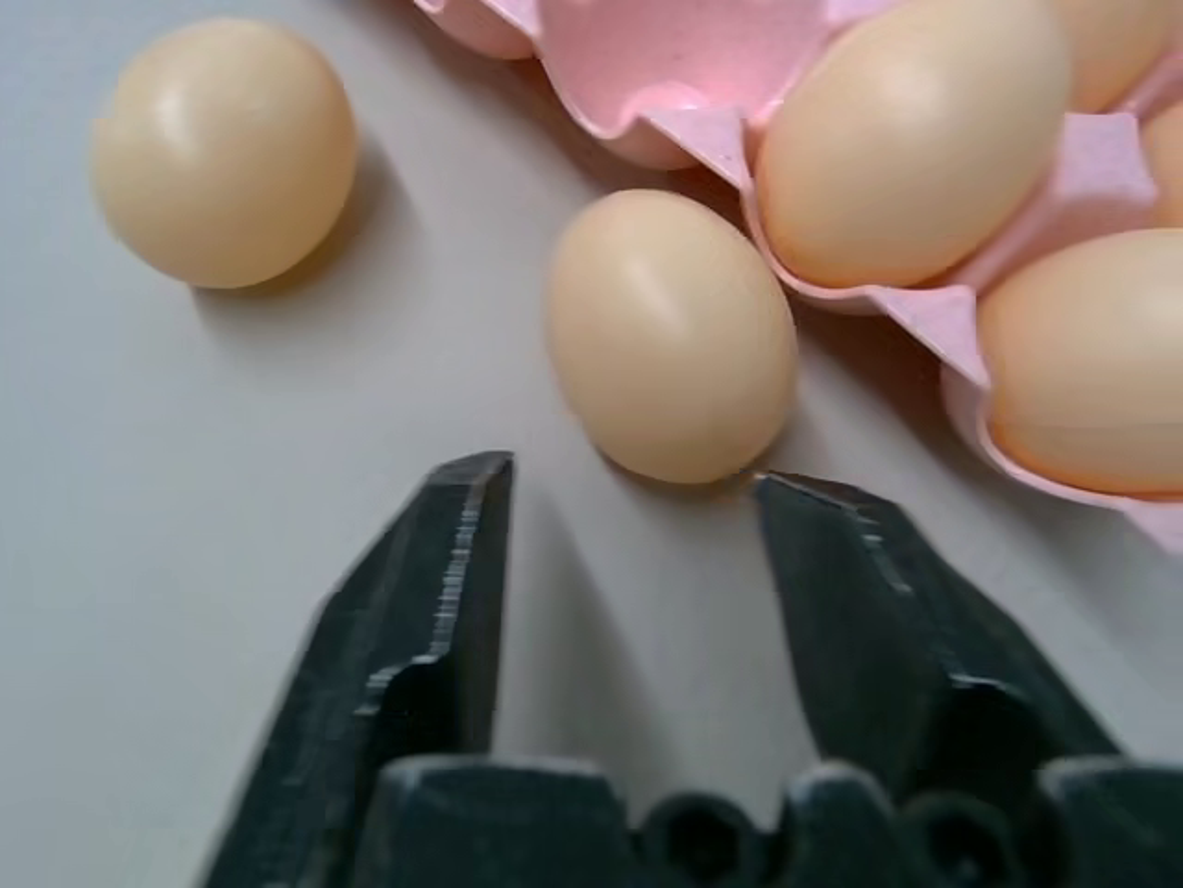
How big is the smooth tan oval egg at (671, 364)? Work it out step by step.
Actual size ≈ 4.6 cm
Edges: (671, 193), (671, 481)
Size in pixels = 481 - 193 = 288 px
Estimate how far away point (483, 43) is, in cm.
13.5
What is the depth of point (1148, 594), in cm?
12.4
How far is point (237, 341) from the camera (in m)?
0.14
